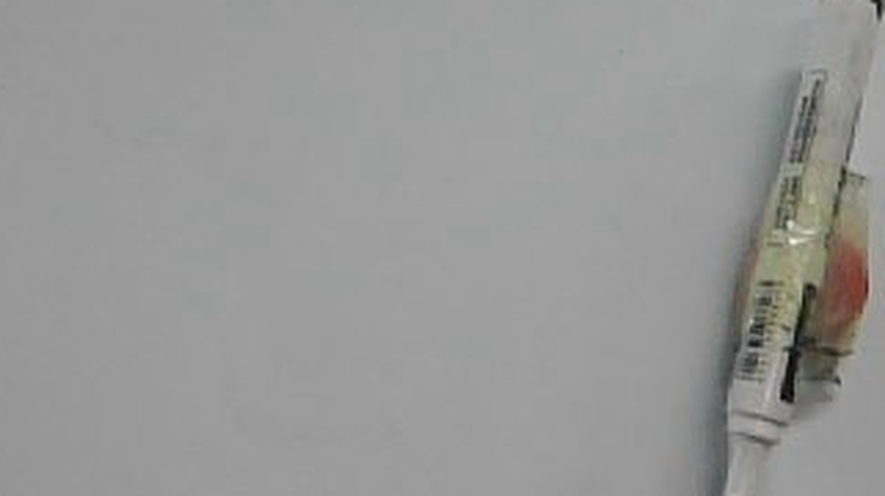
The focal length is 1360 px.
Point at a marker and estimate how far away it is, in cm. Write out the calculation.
Pixel: (789, 265)
Endpoints: (759, 240), (829, 258)
Size in pixels = √((829 − 759)² + (258 − 240)²) = 72 px
Physical size ≈ 1.6 cm
Depth = focal length × physical size / size in pixels = 1360 × 1.6 / 72 = 30.2 cm
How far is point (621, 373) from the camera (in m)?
0.327
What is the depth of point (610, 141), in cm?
34.6
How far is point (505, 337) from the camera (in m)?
0.331
